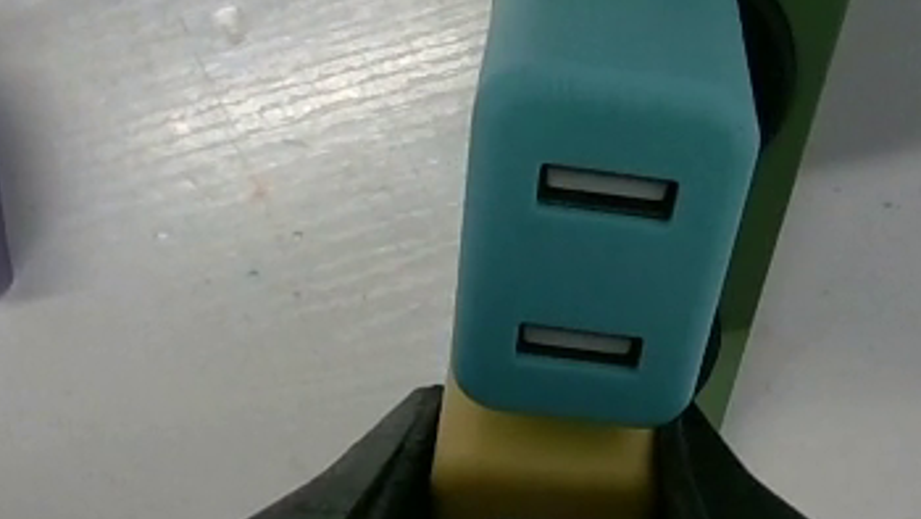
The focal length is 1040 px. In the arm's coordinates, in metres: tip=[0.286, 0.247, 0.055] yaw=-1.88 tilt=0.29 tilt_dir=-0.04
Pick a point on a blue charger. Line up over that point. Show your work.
Blue charger: at (611, 133)
Going straight down, the gripper lands at: (576, 239)
Error right in the picture: about 0.011 m
Error up in the picture: about 0.055 m
Picture right, in the arm's axes = (cos(yaw), sin(yaw)) = (cos(-1.88), sin(-1.88)) = (-0.304, -0.953)
Picture up, in the arm's axes = (-sin(yaw), cos(yaw)) = (0.953, -0.304)
Move = error right * picture right + error up * picture up = 0.011 * (-0.304, -0.953) + 0.055 * (0.953, -0.304) = (0.049, -0.027) m
New position = tip + move = (0.286, 0.247) + (0.049, -0.027) = (0.335, 0.220) m
Distance to move = sqrt(0.049^2 + (-0.027)^2) = 0.056 m
Lined up before moving (within 0.02 m)? 0.056 >= 0.02, so no
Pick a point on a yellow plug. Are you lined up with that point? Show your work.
Yellow plug: at (524, 488)
Going straight down, the gripper lands at: (576, 239)
Error right in the picture: about 0.002 m
Error up in the picture: about 0.022 m (measured parallel to the ground, though from here the point appears below the landing spot)
Picture right, in the arm's axes = (cos(yaw), sin(yaw)) = (cos(-1.88), sin(-1.88)) = (-0.304, -0.953)
Picture up, in the arm's axes = (-sin(yaw), cos(yaw)) = (0.953, -0.304)
Move = error right * picture right + error up * picture up = 0.002 * (-0.304, -0.953) + 0.022 * (0.953, -0.304) = (0.020, -0.009) m
New position = tip + move = (0.286, 0.247) + (0.020, -0.009) = (0.306, 0.238) m
Distance to move = sqrt(0.020^2 + (-0.009)^2) = 0.022 m
Lined up (within 0.02 m)? 0.022 >= 0.02, so no
